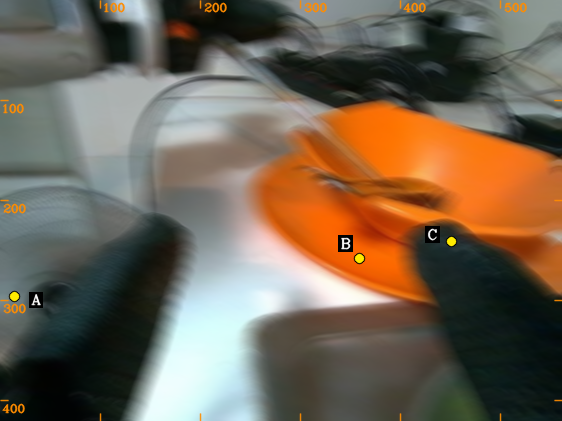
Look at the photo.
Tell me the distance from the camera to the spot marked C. 8.2 centimeters
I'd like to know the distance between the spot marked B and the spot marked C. 15.6 centimeters
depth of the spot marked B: 23.5 centimeters
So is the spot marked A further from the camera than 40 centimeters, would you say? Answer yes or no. yes
